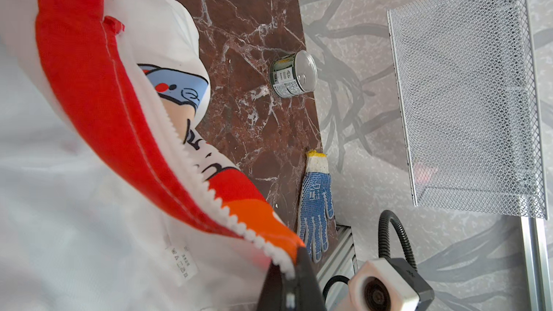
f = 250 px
(1) Which is farther away in this picture, the tin can at (294,74) or the blue dotted glove at (316,211)? Format: JSON
Solution: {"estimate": "blue dotted glove"}
(2) Before I do anything, I need to know how wide the tin can at (294,74) is. I need it in inches. Format: JSON
Solution: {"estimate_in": 3.6}
